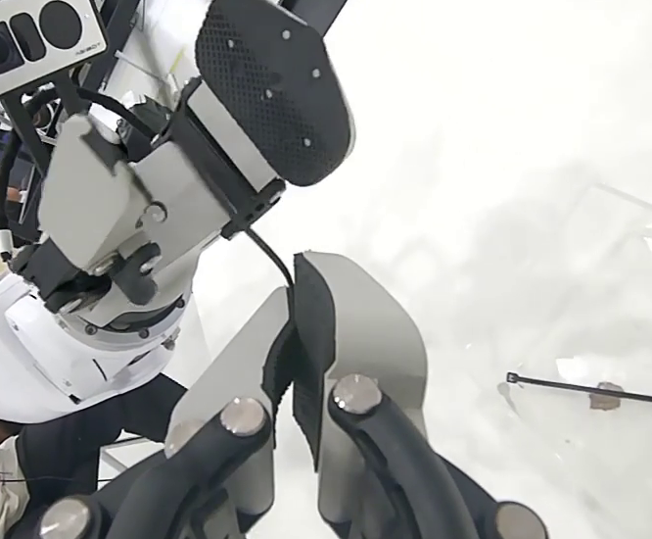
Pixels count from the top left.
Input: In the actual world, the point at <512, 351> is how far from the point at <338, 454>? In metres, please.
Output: 0.179 m
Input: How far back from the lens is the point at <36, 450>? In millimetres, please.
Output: 938 mm
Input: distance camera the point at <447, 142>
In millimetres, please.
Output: 308 mm
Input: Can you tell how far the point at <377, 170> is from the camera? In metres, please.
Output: 0.352 m
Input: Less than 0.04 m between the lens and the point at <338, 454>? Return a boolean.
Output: false
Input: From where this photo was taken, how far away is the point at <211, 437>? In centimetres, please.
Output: 7.9 cm
